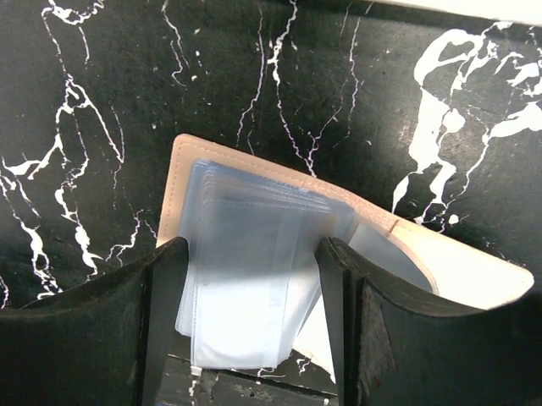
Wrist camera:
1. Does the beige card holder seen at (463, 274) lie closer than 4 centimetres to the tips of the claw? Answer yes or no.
no
